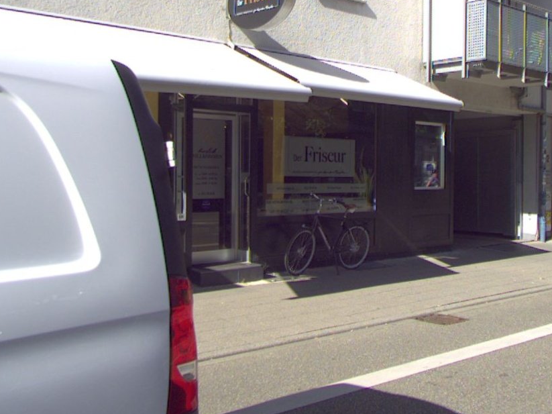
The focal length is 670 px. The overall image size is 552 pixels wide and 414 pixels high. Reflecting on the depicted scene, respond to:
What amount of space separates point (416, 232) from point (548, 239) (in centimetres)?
447

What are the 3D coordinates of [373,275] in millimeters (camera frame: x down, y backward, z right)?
(966, -9824, 1451)

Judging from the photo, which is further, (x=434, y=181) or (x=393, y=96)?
(x=434, y=181)

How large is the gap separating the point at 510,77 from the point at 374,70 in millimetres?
3854

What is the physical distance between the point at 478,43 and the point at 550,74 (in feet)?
7.20

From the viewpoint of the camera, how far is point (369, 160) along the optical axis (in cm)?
1150

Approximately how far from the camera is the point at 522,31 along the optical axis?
1156cm

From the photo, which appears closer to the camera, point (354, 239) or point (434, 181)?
point (354, 239)

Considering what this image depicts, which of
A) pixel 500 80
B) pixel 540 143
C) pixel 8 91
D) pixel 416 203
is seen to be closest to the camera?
pixel 8 91

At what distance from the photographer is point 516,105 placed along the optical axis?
13994mm

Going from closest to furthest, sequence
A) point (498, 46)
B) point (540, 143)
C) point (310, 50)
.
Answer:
1. point (310, 50)
2. point (498, 46)
3. point (540, 143)

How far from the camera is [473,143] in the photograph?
52.7 ft

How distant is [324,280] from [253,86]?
326cm

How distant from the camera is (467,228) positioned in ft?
53.8

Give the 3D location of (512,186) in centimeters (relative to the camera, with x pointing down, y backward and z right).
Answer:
(-46, -1519, 547)

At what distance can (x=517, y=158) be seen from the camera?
590 inches

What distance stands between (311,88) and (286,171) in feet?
7.55

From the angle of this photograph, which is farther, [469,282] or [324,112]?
[324,112]

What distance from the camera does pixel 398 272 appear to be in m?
10.2

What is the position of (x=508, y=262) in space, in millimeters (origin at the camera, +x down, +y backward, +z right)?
(911, -11486, 4036)

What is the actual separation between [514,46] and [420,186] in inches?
112

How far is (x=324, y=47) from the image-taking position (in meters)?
10.4

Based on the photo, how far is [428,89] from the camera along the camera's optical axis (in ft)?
33.0
